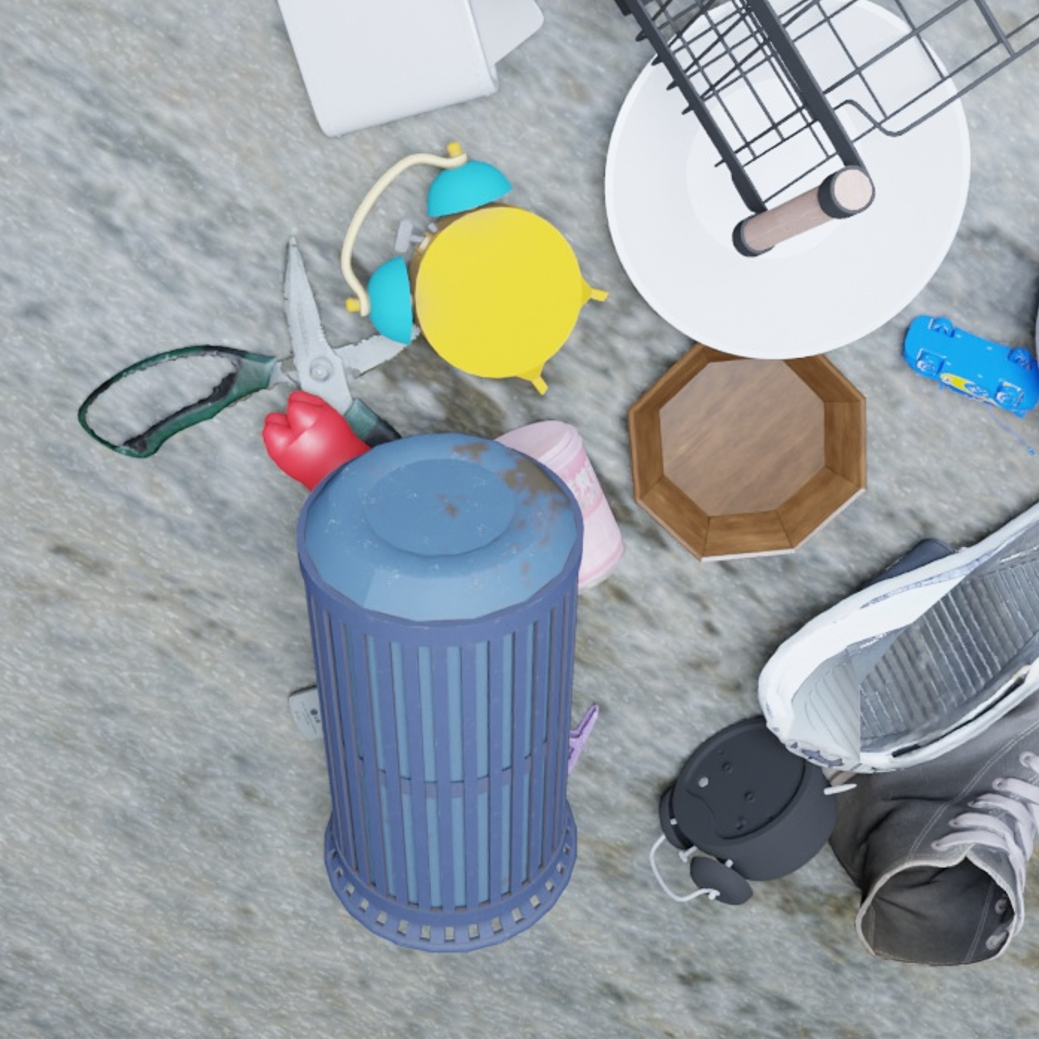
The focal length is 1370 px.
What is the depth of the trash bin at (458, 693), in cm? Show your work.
Endpoints: (439, 434), (439, 951)
Physical size ≈ 25.6 cm
Size in pixels = 951 - 434 = 517 px
Depth = focal length × physical size / size in pixels = 1370 × 25.6 / 517 = 67.8 cm
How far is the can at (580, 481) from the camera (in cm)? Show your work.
Endpoints: (523, 425), (608, 575)
Physical size ≈ 9.1 cm
Size in pixels = √((608 - 523)² + (575 - 425)²) = 172 px
Depth = focal length × physical size / size in pixels = 1370 × 9.1 / 172 = 72.5 cm
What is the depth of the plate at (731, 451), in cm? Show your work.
Endpoints: (630, 451), (865, 451)
Physical size ≈ 12.6 cm
Size in pixels = 865 - 630 = 235 px
Depth = focal length × physical size / size in pixels = 1370 × 12.6 / 235 = 73.5 cm
